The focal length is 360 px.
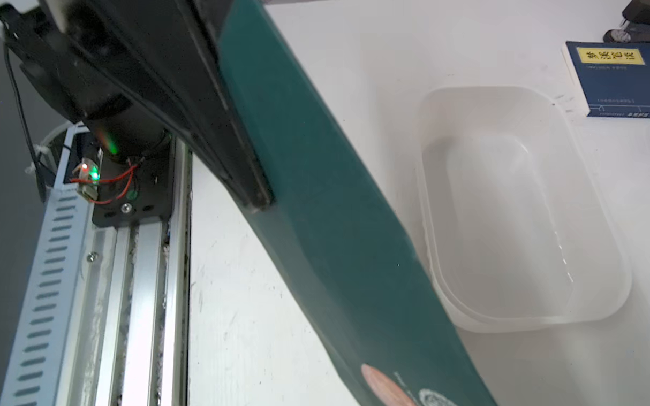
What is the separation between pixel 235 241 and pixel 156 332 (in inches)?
3.96

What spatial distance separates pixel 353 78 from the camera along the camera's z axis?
1.627 feet

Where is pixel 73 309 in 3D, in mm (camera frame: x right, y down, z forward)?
(-220, 91, 353)

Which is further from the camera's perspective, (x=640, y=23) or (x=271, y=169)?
(x=640, y=23)

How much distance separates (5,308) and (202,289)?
16.9cm

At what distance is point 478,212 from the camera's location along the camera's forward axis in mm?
367

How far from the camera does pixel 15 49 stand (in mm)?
314

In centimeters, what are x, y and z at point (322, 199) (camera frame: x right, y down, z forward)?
(0.0, -0.1, 8.5)

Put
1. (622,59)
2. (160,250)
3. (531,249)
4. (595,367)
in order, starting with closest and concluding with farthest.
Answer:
1. (595,367)
2. (531,249)
3. (160,250)
4. (622,59)

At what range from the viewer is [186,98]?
3.52 inches

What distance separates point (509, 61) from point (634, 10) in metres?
0.181

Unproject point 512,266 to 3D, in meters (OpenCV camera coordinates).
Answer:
(0.188, 0.059, 0.331)

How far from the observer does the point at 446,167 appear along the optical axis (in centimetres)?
40.4

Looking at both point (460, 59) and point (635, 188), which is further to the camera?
point (460, 59)

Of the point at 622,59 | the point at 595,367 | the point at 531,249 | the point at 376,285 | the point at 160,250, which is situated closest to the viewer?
the point at 376,285

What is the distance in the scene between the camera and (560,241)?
1.118ft

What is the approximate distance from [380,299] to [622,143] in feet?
1.582

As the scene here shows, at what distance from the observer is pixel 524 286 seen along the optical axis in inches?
12.54

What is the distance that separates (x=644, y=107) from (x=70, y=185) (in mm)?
688

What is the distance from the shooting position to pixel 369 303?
0.316 ft

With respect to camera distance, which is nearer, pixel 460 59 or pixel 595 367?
pixel 595 367

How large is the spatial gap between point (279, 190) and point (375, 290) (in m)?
0.035

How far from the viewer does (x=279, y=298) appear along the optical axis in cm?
33.9
